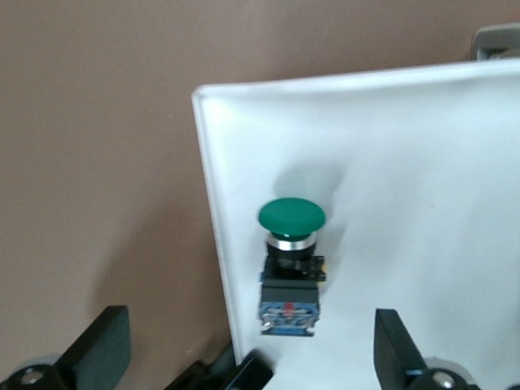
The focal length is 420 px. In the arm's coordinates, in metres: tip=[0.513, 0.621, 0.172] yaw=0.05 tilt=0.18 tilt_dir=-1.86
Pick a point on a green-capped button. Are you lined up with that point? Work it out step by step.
Green-capped button: pixel (292, 218)
Where the gripper would land: (270, 238)
Error right in the image ≈ 0.012 m
Error up in the image ≈ 0.009 m
Image right, in the arm's axes = (cos(yaw), sin(yaw)) = (cos(0.05), sin(0.05)) = (0.999, 0.050)
Image up, in the arm's axes = (-sin(yaw), cos(yaw)) = (-0.050, 0.999)
Move = error right * image right + error up * image up = 0.012 * (0.999, 0.050) + 0.009 * (-0.050, 0.999) = (0.012, 0.010) m
New position = tip + move = (0.513, 0.621) + (0.012, 0.010) = (0.525, 0.631) m
Distance to move = sqrt(0.012^2 + 0.010^2) = 0.016 m
Lined up (within 0.02 m)? 0.016 < 0.02, so yes
